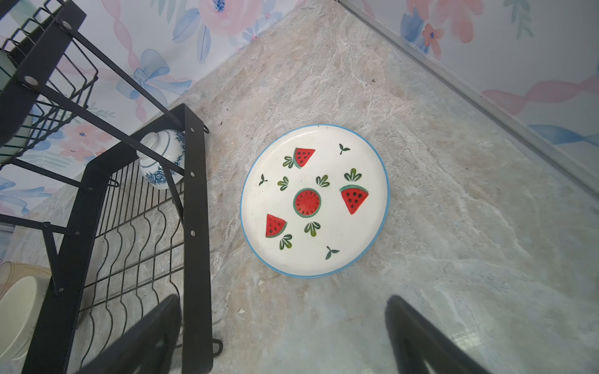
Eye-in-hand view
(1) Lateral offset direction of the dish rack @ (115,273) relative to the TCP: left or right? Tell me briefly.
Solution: The dish rack @ (115,273) lies to the gripper's left.
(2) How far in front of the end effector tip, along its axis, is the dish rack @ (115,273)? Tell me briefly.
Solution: Looking down the gripper's axis, the fingertips are behind the dish rack @ (115,273) by 22.6 centimetres.
